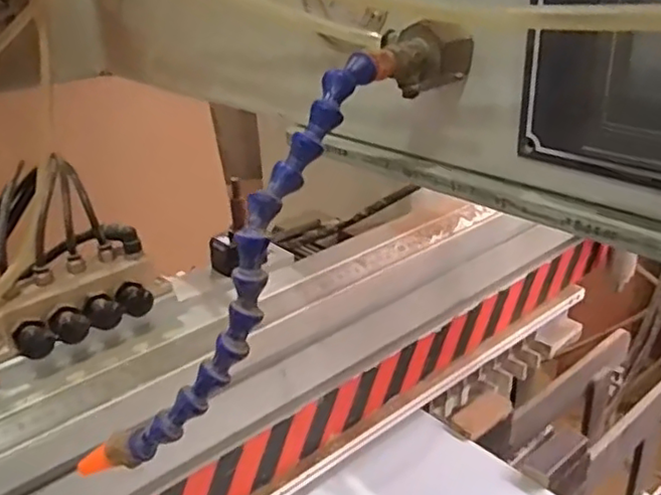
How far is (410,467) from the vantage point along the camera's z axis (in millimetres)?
637

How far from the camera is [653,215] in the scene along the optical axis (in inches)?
11.13

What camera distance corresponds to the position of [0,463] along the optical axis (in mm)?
405

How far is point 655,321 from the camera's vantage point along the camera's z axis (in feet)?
4.320

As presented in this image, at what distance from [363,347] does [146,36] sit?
36.5 centimetres

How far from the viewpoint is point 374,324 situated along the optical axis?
24.09 inches

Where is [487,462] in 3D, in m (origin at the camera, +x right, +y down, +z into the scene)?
(0.156, 0.214, 0.638)

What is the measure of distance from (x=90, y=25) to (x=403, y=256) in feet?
1.362

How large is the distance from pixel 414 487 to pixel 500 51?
44.5 cm

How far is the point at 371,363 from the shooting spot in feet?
2.054

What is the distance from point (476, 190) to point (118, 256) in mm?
287

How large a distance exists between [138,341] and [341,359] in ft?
0.649

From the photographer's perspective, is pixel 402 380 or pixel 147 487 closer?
pixel 147 487

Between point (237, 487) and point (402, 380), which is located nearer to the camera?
point (237, 487)

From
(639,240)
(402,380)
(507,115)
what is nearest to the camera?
(639,240)

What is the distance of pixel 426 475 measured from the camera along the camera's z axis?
628 mm

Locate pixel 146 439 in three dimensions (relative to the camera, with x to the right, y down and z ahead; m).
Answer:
(-0.086, 0.089, 0.295)

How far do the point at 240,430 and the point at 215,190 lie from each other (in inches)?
14.35

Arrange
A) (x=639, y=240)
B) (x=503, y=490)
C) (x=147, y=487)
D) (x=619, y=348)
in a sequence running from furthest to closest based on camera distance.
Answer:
(x=619, y=348) → (x=503, y=490) → (x=147, y=487) → (x=639, y=240)

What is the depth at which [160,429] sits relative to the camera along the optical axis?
11.47 inches

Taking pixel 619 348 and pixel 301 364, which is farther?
pixel 619 348

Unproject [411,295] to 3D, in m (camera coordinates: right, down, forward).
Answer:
(0.081, 0.047, 0.633)

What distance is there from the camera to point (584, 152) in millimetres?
291
